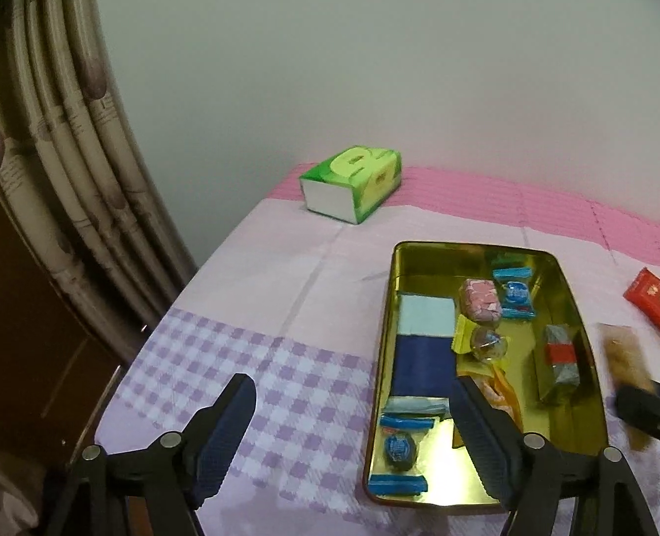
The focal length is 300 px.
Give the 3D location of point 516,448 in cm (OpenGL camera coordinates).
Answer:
(5.1, -4.8, -6.0)

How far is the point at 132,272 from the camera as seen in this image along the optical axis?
783 mm

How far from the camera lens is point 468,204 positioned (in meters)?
0.419

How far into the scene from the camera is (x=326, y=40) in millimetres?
412

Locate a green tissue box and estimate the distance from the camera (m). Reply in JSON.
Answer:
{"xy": [352, 182], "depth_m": 0.381}

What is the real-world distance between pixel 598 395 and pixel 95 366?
122.9cm

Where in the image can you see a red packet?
(659, 305)

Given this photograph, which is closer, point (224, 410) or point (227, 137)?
point (224, 410)

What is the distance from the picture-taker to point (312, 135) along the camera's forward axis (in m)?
0.556

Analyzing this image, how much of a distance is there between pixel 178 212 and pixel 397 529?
95.9cm

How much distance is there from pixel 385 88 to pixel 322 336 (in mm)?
415

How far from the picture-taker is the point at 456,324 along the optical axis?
254 mm

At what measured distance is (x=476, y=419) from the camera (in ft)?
0.261

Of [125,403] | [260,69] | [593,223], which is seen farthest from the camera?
[260,69]

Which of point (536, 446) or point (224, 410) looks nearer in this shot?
point (536, 446)

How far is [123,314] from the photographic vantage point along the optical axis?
79.4 cm

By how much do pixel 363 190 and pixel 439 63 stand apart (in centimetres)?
25.9

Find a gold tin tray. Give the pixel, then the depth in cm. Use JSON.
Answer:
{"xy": [554, 296], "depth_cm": 24.4}

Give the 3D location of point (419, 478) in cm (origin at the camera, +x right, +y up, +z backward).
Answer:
(5.8, -14.0, -16.1)

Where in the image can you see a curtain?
(53, 160)

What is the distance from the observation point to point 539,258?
0.261m
